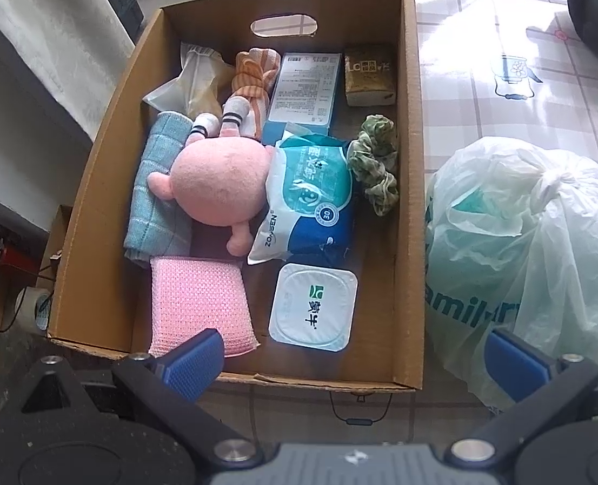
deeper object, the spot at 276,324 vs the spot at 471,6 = the spot at 471,6
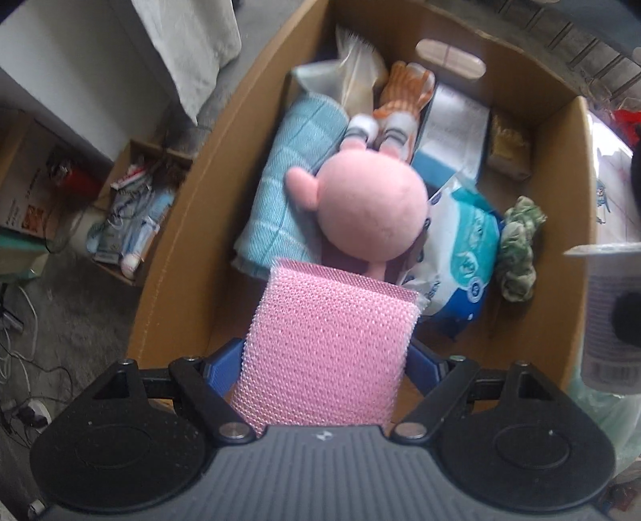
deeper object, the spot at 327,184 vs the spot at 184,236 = the spot at 327,184
